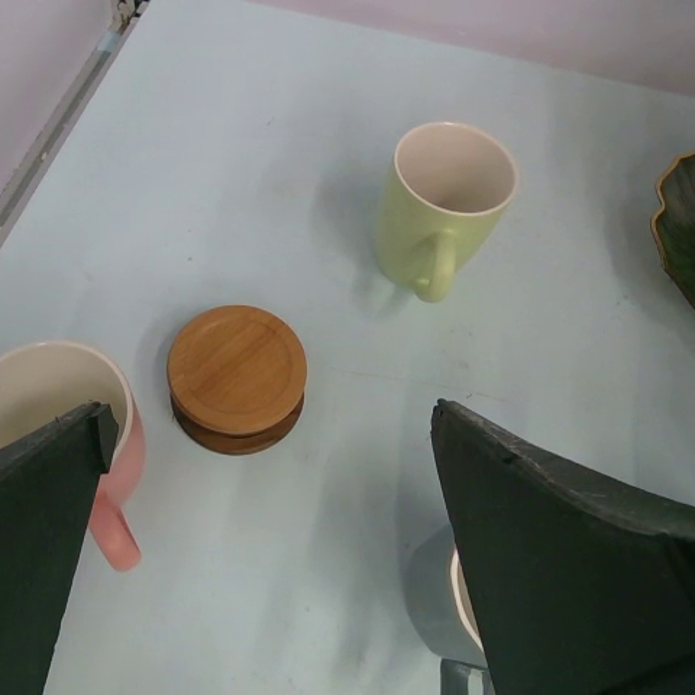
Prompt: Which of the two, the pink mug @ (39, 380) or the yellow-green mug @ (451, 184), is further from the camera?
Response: Given the pink mug @ (39, 380) and the yellow-green mug @ (451, 184), the farther one from the lens is the yellow-green mug.

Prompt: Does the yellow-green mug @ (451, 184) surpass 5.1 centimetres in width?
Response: yes

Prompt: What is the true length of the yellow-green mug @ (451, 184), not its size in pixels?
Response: End to end, the yellow-green mug @ (451, 184) spans about 11.6 centimetres.

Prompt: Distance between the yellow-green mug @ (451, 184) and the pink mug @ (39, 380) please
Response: The segment joining the yellow-green mug @ (451, 184) and the pink mug @ (39, 380) has a length of 30.3 centimetres.

